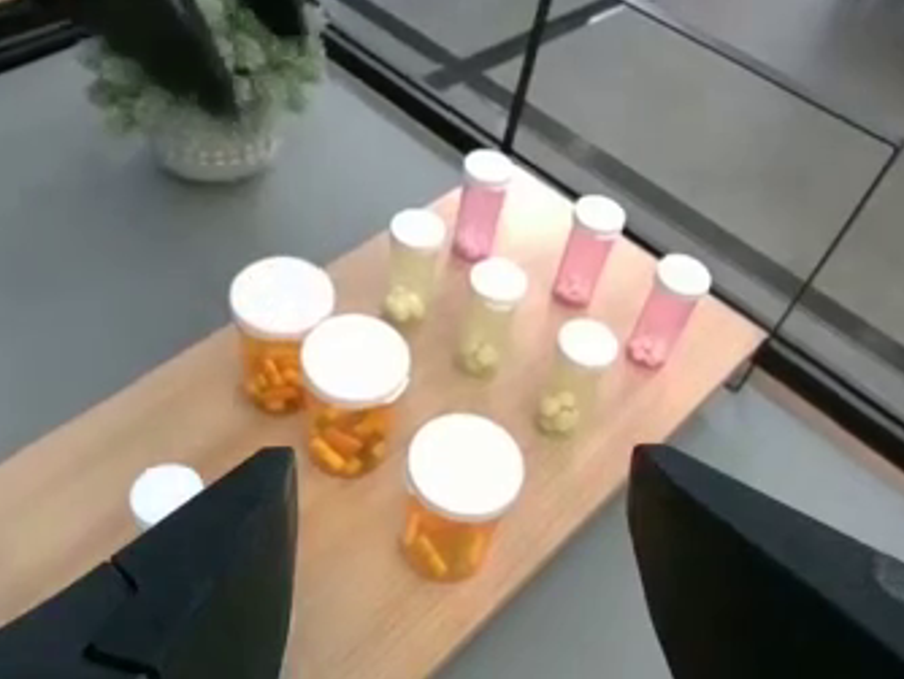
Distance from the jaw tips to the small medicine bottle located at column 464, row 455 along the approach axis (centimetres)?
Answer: 20.8 centimetres in the pointing direction.
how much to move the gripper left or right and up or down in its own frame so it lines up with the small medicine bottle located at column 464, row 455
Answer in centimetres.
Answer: The gripper should go 1.3 centimetres to the right and 10.2 centimetres down.
